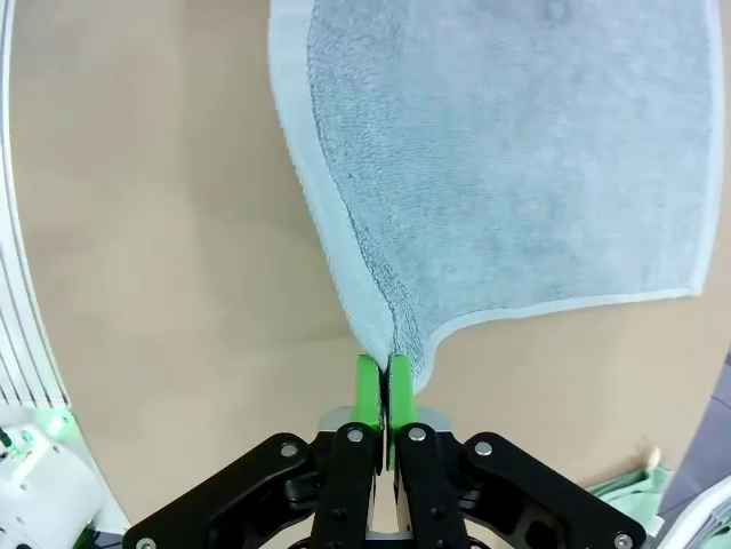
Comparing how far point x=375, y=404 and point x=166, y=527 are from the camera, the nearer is point x=166, y=527.
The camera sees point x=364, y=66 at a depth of 0.183 meters.
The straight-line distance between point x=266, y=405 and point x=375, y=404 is 0.158 meters.
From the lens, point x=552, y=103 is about 0.208 meters away.
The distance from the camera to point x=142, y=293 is 0.221 meters.
